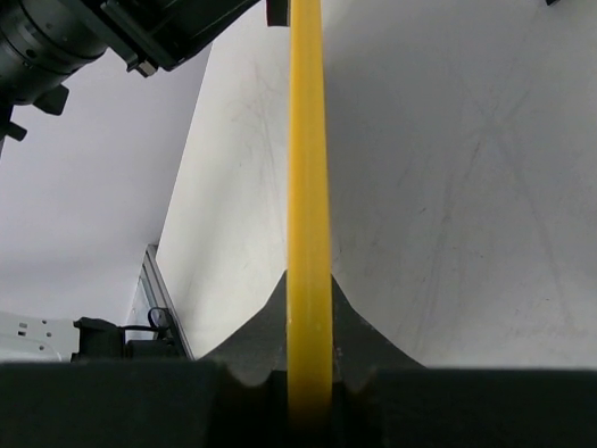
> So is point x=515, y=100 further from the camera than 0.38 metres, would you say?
no
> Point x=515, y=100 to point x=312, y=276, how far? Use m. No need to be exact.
0.22
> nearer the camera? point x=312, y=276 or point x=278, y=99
point x=312, y=276
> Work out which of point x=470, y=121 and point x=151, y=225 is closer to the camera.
point x=470, y=121
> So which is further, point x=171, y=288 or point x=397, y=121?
point x=171, y=288
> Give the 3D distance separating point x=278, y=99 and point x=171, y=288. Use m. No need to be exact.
0.39
